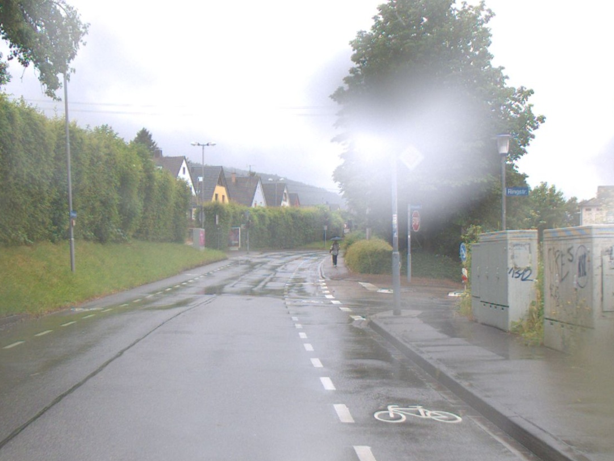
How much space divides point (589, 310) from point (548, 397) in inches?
129

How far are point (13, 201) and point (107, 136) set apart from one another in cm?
1546

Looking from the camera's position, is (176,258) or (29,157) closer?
(29,157)

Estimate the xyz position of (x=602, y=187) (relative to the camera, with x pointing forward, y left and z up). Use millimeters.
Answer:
(15455, -4861, 666)

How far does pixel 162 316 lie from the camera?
19.2m

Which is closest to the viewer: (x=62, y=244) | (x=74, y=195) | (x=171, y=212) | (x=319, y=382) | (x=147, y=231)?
(x=319, y=382)

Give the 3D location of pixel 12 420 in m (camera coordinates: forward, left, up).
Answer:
(7.99, 2.62, -1.61)

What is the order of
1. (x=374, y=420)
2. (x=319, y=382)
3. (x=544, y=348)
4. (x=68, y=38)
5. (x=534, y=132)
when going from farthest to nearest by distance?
1. (x=534, y=132)
2. (x=68, y=38)
3. (x=544, y=348)
4. (x=319, y=382)
5. (x=374, y=420)

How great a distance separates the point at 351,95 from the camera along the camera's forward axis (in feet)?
146

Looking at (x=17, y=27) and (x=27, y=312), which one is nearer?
(x=17, y=27)

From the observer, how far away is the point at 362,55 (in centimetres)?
4637

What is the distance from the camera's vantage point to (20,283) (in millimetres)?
23823

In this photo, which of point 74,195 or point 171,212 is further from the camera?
point 171,212

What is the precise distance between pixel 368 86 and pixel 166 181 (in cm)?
1803

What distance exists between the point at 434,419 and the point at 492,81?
41.4 m

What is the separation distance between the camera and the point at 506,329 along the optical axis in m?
15.4

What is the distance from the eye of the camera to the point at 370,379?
34.8 ft

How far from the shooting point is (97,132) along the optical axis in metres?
43.1

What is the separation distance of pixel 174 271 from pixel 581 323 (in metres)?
32.9

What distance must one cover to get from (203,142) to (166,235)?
11402 mm

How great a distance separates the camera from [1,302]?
64.1 ft

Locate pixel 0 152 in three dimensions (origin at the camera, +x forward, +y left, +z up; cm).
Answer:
(2736, 927, 227)

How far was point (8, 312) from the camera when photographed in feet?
64.2
